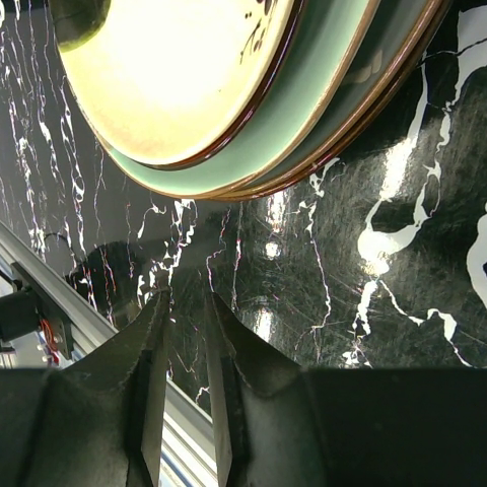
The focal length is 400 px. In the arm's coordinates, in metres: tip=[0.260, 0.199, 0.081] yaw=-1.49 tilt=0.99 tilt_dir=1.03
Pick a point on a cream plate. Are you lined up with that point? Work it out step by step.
Cream plate: at (164, 73)
Going straight down, the gripper lands at: (302, 253)
Gap right in the image ≈ -0.041 m
Gap up in the image ≈ 0.081 m
Image right, in the arm's axes = (cos(yaw), sin(yaw)) = (cos(-1.49), sin(-1.49)) = (0.081, -0.997)
Image up, in the arm's axes = (-sin(yaw), cos(yaw)) = (0.997, 0.081)
Move = gap right * image right + gap up * image up = -0.041 * (0.081, -0.997) + 0.081 * (0.997, 0.081) = (0.077, 0.047) m
Goal = tip + move = (0.260, 0.199) + (0.077, 0.047) = (0.337, 0.246) m
Length of the move = sqrt(0.077^2 + 0.047^2) = 0.090 m
Lined up (within 0.02 m)? 0.090 >= 0.02, so no
